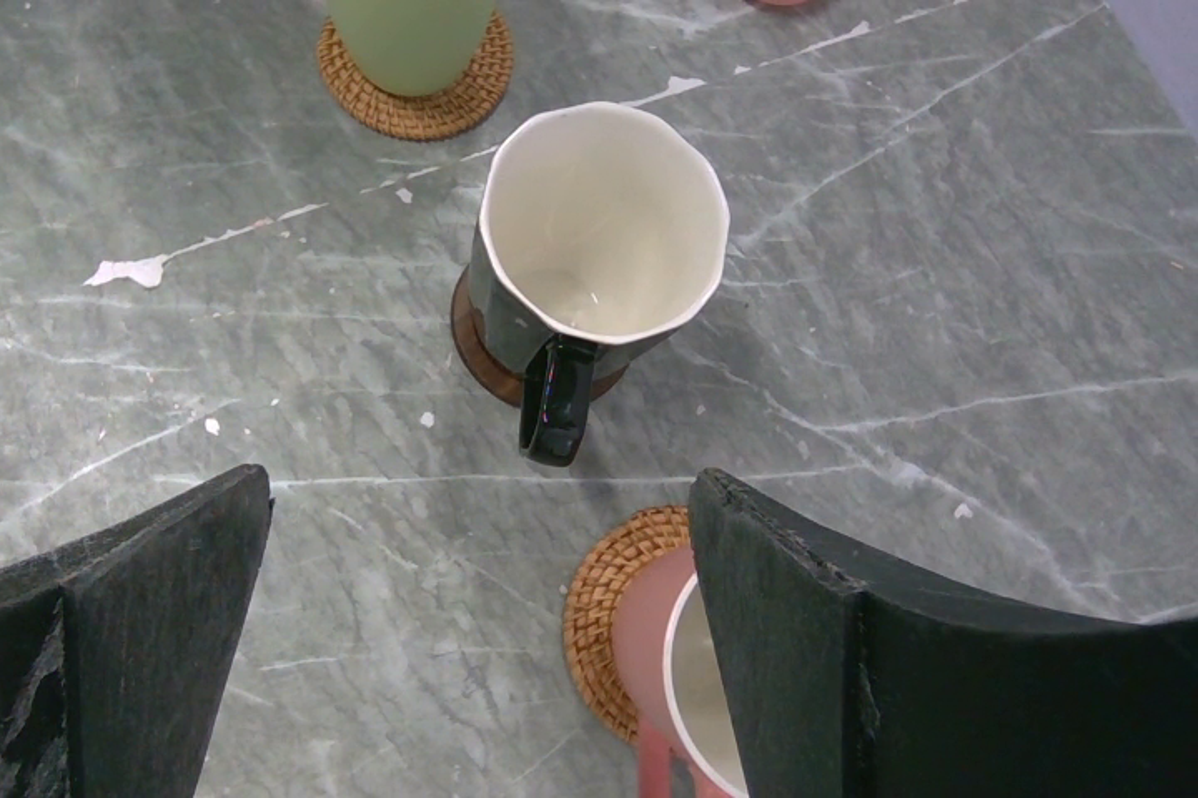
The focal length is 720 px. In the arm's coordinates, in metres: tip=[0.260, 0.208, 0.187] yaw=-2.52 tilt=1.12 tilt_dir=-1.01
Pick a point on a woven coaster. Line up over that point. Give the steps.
Woven coaster: at (651, 532)
Where the gripper would land: (446, 535)
Offset right in the image: about 0.093 m
Offset up in the image: about 0.001 m
Image right, in the arm's axes = (cos(yaw), sin(yaw)) = (cos(-2.52), sin(-2.52)) = (-0.813, -0.582)
Image up, in the arm's axes = (-sin(yaw), cos(yaw)) = (0.582, -0.813)
Move = offset right * image right + offset up * image up = 0.093 * (-0.813, -0.582) + 0.001 * (0.582, -0.813) = (-0.075, -0.055) m
Target = tip + move = (0.260, 0.208) + (-0.075, -0.055) = (0.185, 0.153) m
Distance to move = sqrt((-0.075)^2 + (-0.055)^2) = 0.093 m
Already lined up (within 0.02 m)? 0.093 >= 0.02, so no
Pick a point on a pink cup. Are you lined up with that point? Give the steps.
Pink cup: at (666, 664)
Where the gripper would land: (446, 535)
Offset right in the image: about 0.062 m
Offset up in the image: about -0.043 m
Image right, in the arm's axes = (cos(yaw), sin(yaw)) = (cos(-2.52), sin(-2.52)) = (-0.813, -0.582)
Image up, in the arm's axes = (-sin(yaw), cos(yaw)) = (0.582, -0.813)
Move = offset right * image right + offset up * image up = 0.062 * (-0.813, -0.582) + (-0.043) * (0.582, -0.813) = (-0.075, -0.001) m
Target = tip + move = (0.260, 0.208) + (-0.075, -0.001) = (0.185, 0.207) m
Distance to move = sqrt((-0.075)^2 + (-0.001)^2) = 0.075 m
Lined up (within 0.02 m)? 0.075 >= 0.02, so no
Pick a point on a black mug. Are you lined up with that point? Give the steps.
Black mug: at (603, 215)
Where the gripper would land: (446, 535)
Offset right in the image: about 0.057 m
Offset up in the image: about 0.123 m
Image right, in the arm's axes = (cos(yaw), sin(yaw)) = (cos(-2.52), sin(-2.52)) = (-0.813, -0.582)
Image up, in the arm's axes = (-sin(yaw), cos(yaw)) = (0.582, -0.813)
Move = offset right * image right + offset up * image up = 0.057 * (-0.813, -0.582) + 0.123 * (0.582, -0.813) = (0.025, -0.133) m
Target = tip + move = (0.260, 0.208) + (0.025, -0.133) = (0.285, 0.075) m
Distance to move = sqrt(0.025^2 + (-0.133)^2) = 0.135 m
Lined up (within 0.02 m)? 0.135 >= 0.02, so no
